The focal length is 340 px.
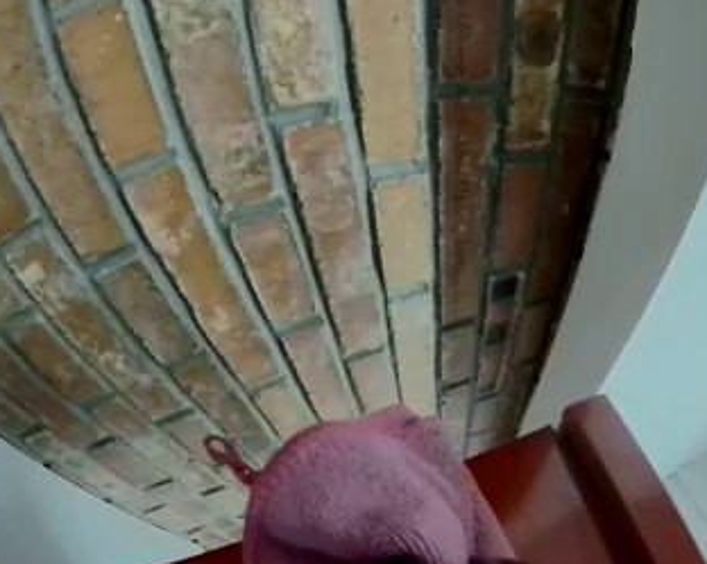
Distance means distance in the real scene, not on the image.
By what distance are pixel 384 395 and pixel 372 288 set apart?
167 mm

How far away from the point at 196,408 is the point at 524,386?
0.474 meters

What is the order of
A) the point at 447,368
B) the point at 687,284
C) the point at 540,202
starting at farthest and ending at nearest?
the point at 447,368 → the point at 540,202 → the point at 687,284

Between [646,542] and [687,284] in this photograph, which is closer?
[646,542]

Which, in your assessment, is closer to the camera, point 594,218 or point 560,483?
point 560,483

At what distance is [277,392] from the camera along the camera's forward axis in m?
0.384

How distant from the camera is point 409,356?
400mm

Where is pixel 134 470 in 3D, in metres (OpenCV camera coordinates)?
(-0.306, 0.223, 0.394)

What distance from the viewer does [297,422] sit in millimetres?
420

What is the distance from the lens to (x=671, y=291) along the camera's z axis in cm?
20.5

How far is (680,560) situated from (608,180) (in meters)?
0.290

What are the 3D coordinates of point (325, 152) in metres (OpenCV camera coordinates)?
(-0.022, -0.094, 0.263)

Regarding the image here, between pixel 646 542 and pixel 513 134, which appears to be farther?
pixel 513 134

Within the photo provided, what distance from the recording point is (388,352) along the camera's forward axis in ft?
1.273

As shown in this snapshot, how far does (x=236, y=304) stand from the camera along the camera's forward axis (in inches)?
12.36

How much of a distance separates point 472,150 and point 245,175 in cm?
17.3

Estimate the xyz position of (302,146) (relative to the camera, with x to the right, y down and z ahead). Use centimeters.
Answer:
(-3.8, -9.7, 25.8)

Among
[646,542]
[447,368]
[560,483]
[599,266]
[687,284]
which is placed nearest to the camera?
[646,542]

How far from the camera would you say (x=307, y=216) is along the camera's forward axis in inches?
11.31

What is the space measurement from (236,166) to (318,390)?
25.5 cm

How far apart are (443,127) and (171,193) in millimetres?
202

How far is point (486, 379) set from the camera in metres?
0.456

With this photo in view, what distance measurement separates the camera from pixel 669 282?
20.0 cm
